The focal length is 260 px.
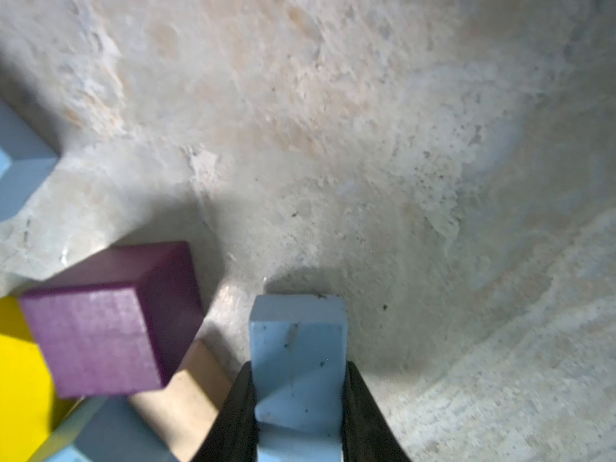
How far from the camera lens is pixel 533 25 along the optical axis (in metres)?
0.07

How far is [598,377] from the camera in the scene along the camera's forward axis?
0.11 meters

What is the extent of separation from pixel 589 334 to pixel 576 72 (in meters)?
0.09

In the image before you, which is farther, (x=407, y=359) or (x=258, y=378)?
(x=407, y=359)

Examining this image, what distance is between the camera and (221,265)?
0.288ft

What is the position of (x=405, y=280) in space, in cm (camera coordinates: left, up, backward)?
(-3.4, -1.6, -9.3)

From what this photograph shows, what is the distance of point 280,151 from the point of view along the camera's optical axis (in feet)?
0.26

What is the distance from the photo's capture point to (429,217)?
0.09m

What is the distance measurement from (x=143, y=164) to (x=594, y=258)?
6.02 inches

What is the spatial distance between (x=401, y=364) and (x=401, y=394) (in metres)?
0.01

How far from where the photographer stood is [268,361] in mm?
77

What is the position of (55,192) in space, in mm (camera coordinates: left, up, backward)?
(81, 11, -78)

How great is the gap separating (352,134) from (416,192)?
0.089ft

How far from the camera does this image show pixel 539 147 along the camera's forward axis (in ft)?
0.27

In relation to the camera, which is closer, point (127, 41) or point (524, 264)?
point (127, 41)

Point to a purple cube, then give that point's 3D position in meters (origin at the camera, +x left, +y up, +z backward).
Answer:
[107, 327], at (0.048, -0.021, -0.059)

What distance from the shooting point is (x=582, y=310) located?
100 mm
